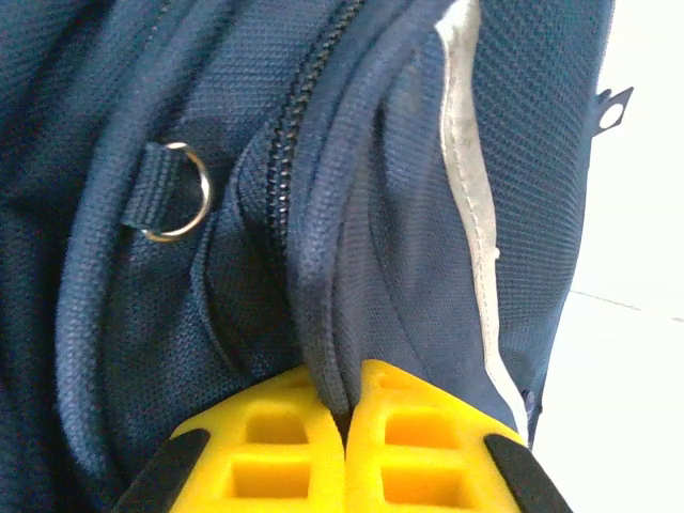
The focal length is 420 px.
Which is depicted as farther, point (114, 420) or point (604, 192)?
point (604, 192)

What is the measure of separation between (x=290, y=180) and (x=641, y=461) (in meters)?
0.730

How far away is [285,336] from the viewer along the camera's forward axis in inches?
3.13

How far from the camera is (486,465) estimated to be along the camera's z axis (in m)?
0.055

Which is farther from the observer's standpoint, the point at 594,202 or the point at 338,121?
the point at 594,202

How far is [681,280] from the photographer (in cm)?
58.7

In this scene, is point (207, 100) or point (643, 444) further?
point (643, 444)

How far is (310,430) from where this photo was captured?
0.209 ft

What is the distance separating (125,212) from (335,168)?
0.105 feet

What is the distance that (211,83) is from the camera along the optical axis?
0.064 metres

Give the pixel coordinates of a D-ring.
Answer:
[184,192]

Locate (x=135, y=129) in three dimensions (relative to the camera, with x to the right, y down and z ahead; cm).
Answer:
(-3.0, -1.8, 6.1)

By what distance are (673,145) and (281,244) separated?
1.774 feet

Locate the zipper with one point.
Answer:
[286, 150]

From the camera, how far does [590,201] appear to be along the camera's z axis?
56.6 cm

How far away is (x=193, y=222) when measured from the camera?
66 mm

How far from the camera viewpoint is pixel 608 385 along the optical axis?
644 mm

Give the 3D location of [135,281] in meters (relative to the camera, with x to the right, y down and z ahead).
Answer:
(-0.033, 0.004, 0.066)
